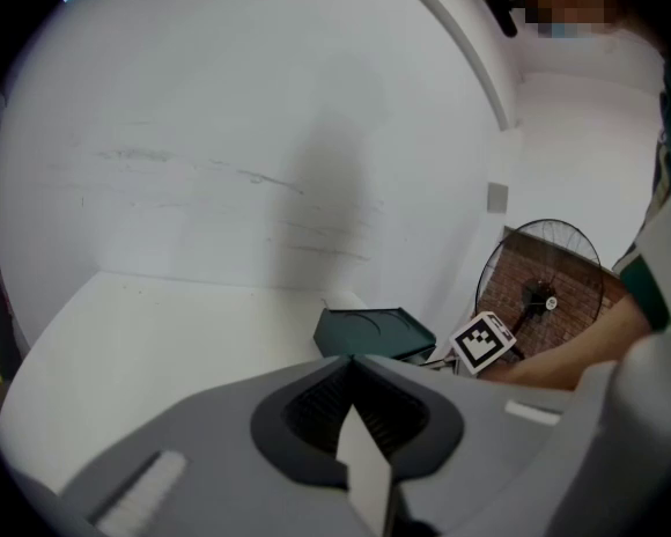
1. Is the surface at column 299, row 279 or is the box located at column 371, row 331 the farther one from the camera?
the surface at column 299, row 279
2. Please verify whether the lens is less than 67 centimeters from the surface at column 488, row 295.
nope
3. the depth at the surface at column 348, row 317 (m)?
around 0.351 meters
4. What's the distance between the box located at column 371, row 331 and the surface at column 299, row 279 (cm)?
around 28.3 centimeters
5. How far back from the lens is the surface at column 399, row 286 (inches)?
around 31.3 inches
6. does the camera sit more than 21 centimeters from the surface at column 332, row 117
yep
